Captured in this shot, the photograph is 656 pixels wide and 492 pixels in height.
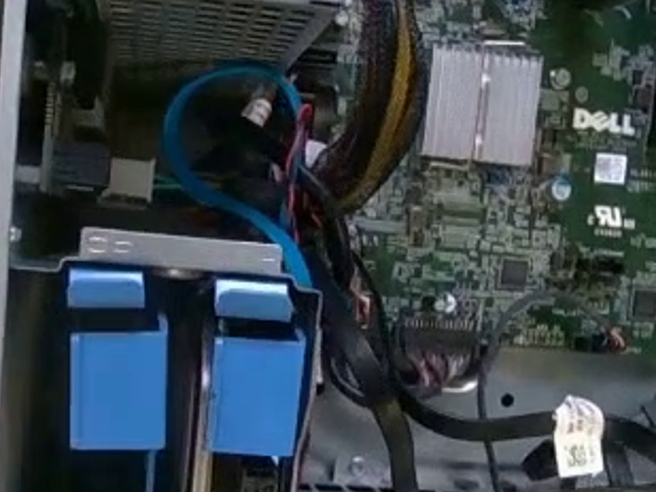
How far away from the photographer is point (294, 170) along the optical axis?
0.235 metres

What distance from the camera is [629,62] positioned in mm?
350

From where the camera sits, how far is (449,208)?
1.099 ft

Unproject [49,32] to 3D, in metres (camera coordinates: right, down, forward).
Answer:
(-0.062, -0.048, 0.186)

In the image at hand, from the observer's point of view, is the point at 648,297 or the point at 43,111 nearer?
the point at 43,111

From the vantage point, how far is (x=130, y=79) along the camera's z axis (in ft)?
0.857

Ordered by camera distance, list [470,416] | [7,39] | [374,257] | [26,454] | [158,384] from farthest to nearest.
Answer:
[470,416], [374,257], [26,454], [158,384], [7,39]

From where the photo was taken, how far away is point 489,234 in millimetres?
339

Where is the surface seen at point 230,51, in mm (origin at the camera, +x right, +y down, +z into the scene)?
(-26, -51, 224)

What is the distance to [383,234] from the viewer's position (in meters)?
0.329

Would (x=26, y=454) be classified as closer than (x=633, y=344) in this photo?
Yes

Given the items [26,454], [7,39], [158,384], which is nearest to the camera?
[7,39]

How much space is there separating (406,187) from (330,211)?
9.1 cm

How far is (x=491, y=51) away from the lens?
0.335 metres

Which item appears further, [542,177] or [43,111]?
[542,177]

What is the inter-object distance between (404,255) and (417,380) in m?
0.049

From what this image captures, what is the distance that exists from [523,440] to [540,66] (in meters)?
0.147

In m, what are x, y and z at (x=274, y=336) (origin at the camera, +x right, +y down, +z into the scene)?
(-0.012, 0.020, 0.186)

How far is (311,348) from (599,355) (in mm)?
208

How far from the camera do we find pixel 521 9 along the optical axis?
0.339 m

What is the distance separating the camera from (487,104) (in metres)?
0.328

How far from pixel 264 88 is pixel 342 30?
0.272ft

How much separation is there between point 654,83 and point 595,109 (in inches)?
1.04
